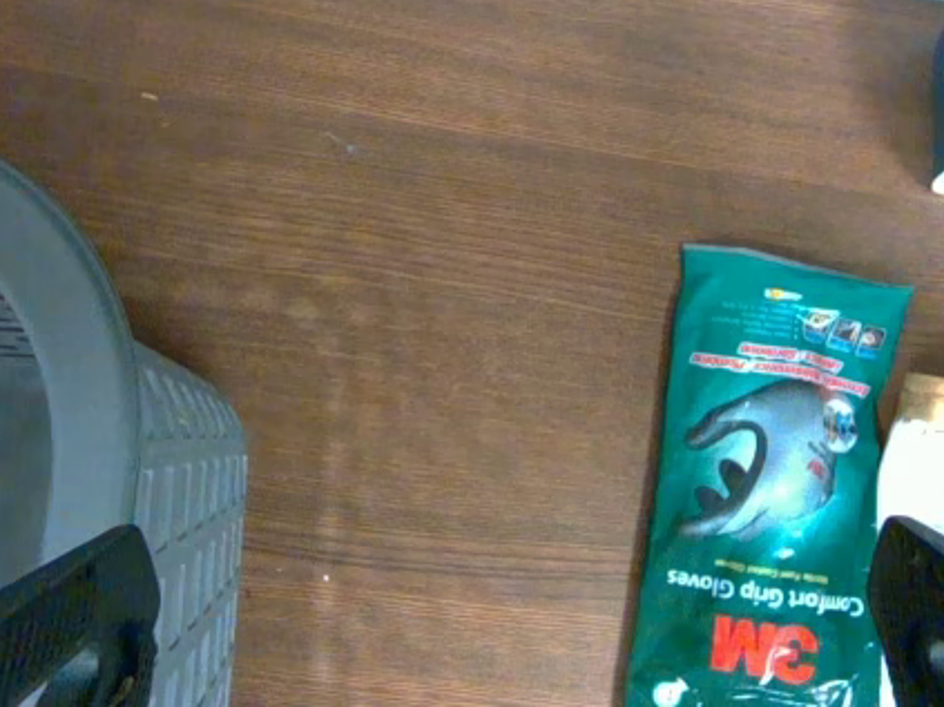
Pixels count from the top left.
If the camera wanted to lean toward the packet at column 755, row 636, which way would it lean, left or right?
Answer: right
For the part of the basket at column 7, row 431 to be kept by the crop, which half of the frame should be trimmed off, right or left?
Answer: right
